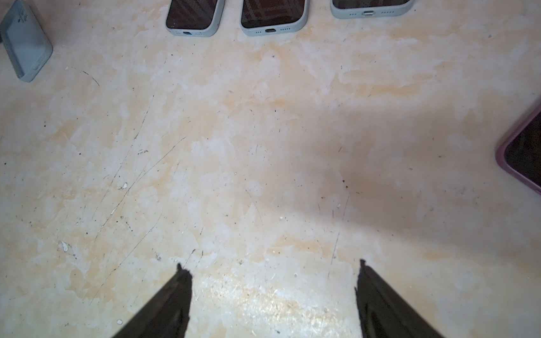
Which is nearer in depth, the surface at (78,183) or the surface at (352,335)?
Answer:
The surface at (352,335)
Compared with the surface at (371,334), is the surface at (310,245) farther from the camera?
Answer:
Yes
How far is the surface at (340,285) from where the picture was taken, in cm?
Answer:
17.9 cm
How far away from the viewer does the surface at (249,250) sit, in cm?
Answer:
20.7 cm
Report the depth value at the surface at (323,228). Give it in cm.
Answer:
18.8 cm
